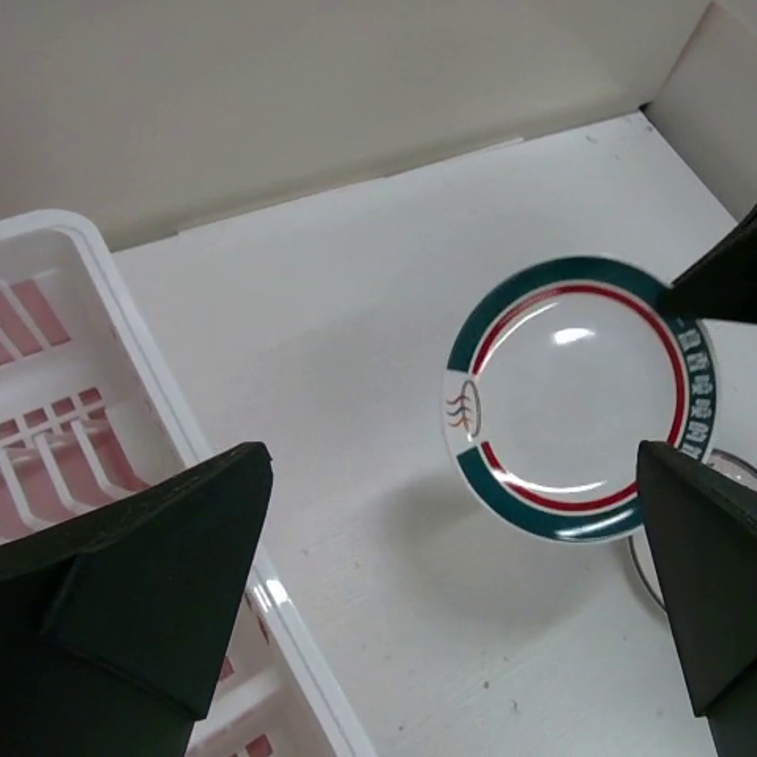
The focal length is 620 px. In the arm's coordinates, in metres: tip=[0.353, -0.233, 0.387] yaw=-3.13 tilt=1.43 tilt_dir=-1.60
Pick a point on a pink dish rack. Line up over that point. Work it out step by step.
Pink dish rack: pixel (78, 417)
Where the gripper would land: (357, 653)
Error right in the picture ≈ -0.229 m
Error up in the picture ≈ 0.161 m
Picture right, in the arm's axes = (cos(yaw), sin(yaw)) = (cos(-3.13), sin(-3.13)) = (-1.000, -0.012)
Picture up, in the arm's axes = (-sin(yaw), cos(yaw)) = (0.012, -1.000)
Move = error right × picture right + error up × picture up = -0.229 × (-1.000, -0.012) + 0.161 × (0.012, -1.000) = (0.231, -0.158) m
Target = tip + move = (0.353, -0.233) + (0.231, -0.158) = (0.584, -0.391) m
Length of the move = √(0.231² + (-0.158)²) = 0.280 m
Lined up already (within 0.02 m)? 0.280 ≥ 0.02, so no
